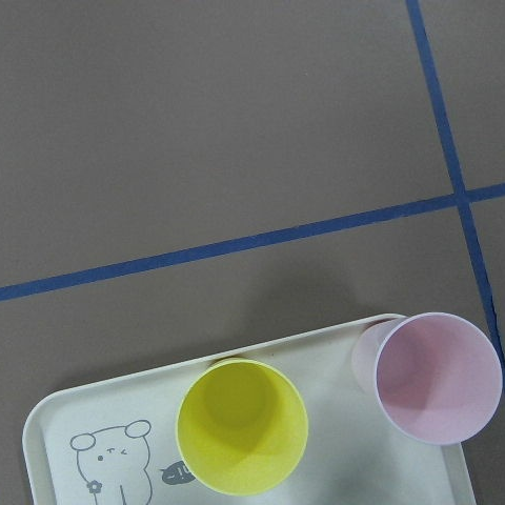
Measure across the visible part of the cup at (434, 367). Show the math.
True span ≈ 8.4 cm
Opposite edges: (386, 416), (476, 326)
Span in pixels = √((476 − 386)² + (416 − 326)²) = 127 px
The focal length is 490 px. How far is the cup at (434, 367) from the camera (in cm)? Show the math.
Depth = focal length × true span / span in pixels = 490 × 8.4 / 127 = 32.4 cm
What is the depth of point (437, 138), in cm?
38.5
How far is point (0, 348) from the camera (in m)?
0.365
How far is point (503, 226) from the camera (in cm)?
38.1
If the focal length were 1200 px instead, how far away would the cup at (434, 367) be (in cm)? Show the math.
Depth = focal length × true span / span in pixels = 1200 × 8.4 / 127 = 79.4 cm
